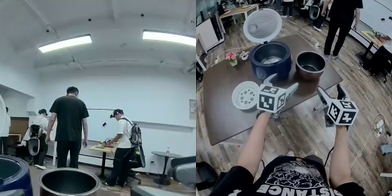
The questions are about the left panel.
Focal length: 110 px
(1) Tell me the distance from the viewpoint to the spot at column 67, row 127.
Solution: It's about 1.50 metres away.
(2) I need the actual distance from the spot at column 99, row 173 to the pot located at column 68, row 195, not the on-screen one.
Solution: Around 2.58 metres, point to point.
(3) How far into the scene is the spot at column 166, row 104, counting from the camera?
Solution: 2.92 metres or so.
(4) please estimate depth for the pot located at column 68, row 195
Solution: Depth: 0.22 metres.
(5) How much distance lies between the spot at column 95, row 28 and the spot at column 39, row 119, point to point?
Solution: ~2.54 metres
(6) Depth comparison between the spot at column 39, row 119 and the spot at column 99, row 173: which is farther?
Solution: It's the spot at column 39, row 119.
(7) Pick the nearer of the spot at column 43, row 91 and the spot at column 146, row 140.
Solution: Looks like the spot at column 146, row 140.
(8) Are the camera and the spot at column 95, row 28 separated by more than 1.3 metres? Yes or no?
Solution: yes
